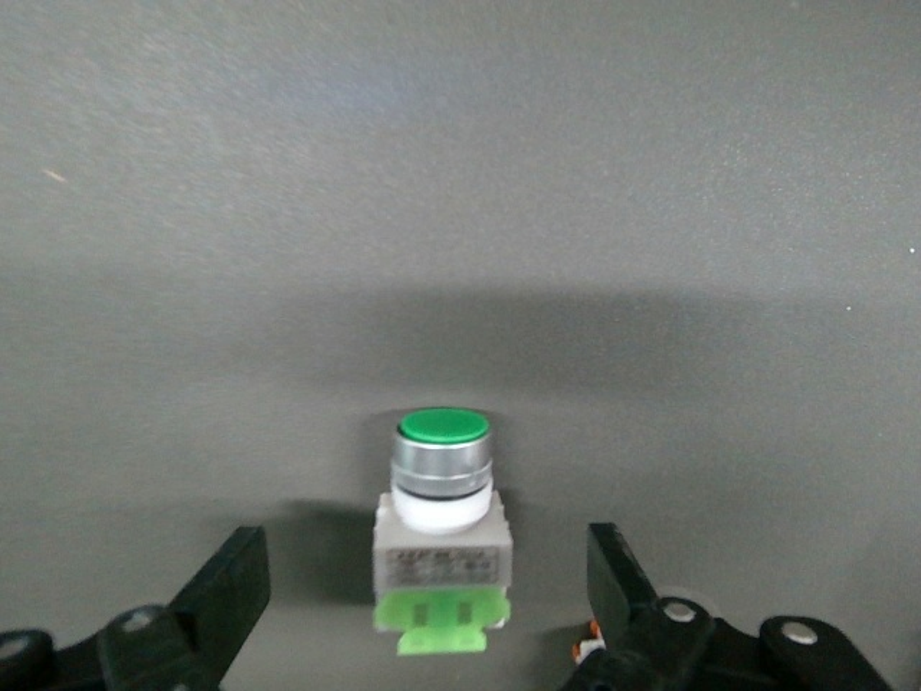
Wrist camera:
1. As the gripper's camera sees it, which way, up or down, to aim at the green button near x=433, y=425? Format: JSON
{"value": "up"}
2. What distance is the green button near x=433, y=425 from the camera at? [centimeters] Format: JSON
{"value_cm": 15.6}
